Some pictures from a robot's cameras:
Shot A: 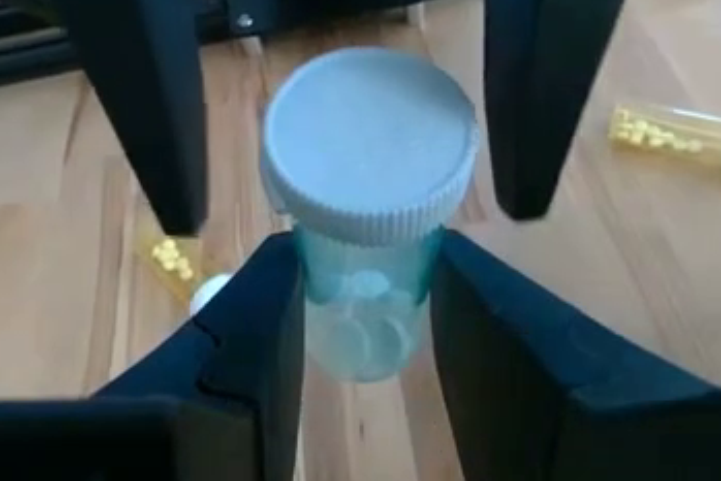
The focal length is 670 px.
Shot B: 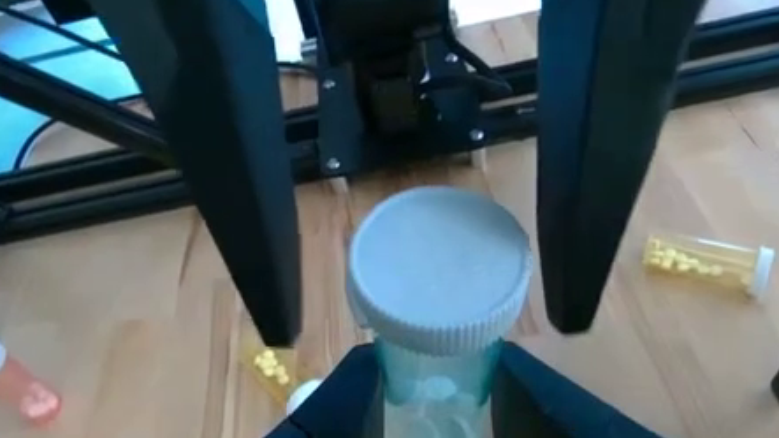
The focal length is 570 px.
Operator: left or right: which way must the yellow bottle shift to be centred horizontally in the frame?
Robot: Left
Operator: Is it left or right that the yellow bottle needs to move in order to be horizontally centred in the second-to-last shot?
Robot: Left
